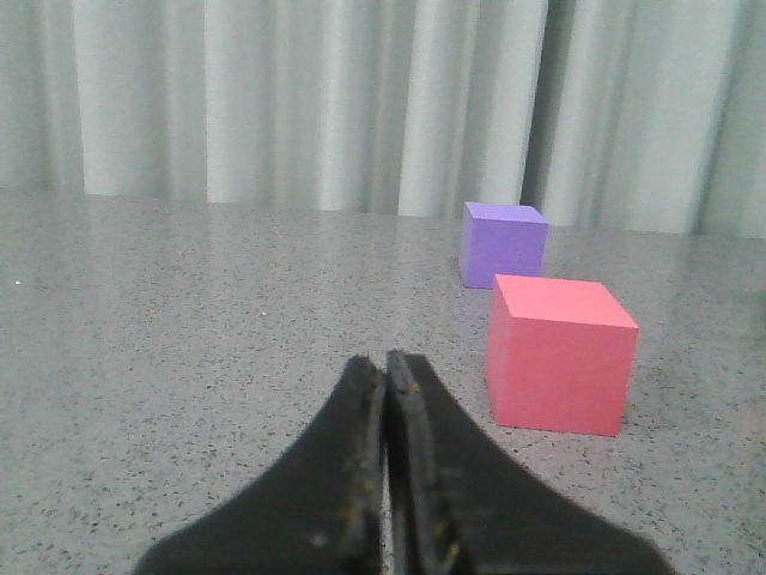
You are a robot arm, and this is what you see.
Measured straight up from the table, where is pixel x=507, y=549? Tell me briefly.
Measured up from the table, pixel x=507, y=549 is at 4.9 inches.
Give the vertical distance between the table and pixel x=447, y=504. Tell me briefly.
Measured up from the table, pixel x=447, y=504 is at 4.8 inches.
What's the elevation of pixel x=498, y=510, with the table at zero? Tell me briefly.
Pixel x=498, y=510 is 4.8 inches above the table.
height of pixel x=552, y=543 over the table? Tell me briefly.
Relative to the table, the height of pixel x=552, y=543 is 4.9 inches.
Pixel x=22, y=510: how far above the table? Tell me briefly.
Pixel x=22, y=510 is 0.0 inches above the table.
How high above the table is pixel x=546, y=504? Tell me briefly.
Pixel x=546, y=504 is 4.8 inches above the table.
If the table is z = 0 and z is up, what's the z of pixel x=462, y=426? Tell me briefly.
Measured up from the table, pixel x=462, y=426 is at 4.6 inches.
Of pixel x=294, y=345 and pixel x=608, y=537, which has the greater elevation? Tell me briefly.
The one that's higher is pixel x=608, y=537.
